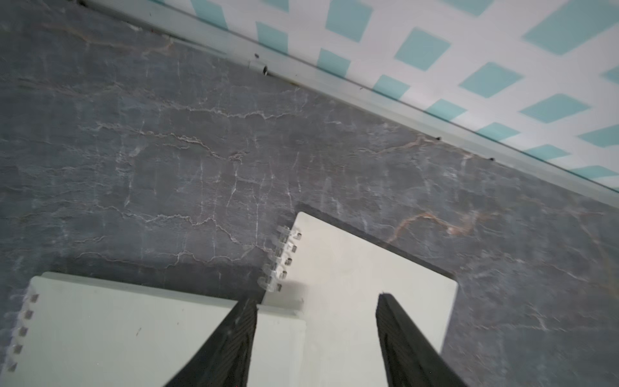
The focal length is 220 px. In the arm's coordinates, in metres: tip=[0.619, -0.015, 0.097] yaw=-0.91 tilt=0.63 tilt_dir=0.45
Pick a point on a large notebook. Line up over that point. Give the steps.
Large notebook: at (116, 328)
Going straight down, the gripper lands at: (298, 270)
Offset right in the picture ≈ -0.118 m
Offset up in the picture ≈ -0.027 m
Picture right, in the arm's axes = (cos(yaw), sin(yaw)) = (cos(-0.91), sin(-0.91)) = (0.614, -0.790)
Picture up, in the arm's axes = (-sin(yaw), cos(yaw)) = (0.790, 0.614)
Move = offset right * picture right + offset up * picture up = -0.118 * (0.614, -0.790) + (-0.027) * (0.790, 0.614) = (-0.094, 0.077) m
New position = tip + move = (0.619, -0.015) + (-0.094, 0.077) = (0.525, 0.062) m
Length of the move = sqrt((-0.094)^2 + 0.077^2) = 0.122 m
Lined up to begin with (within 0.02 m)? 0.122 >= 0.02, so no
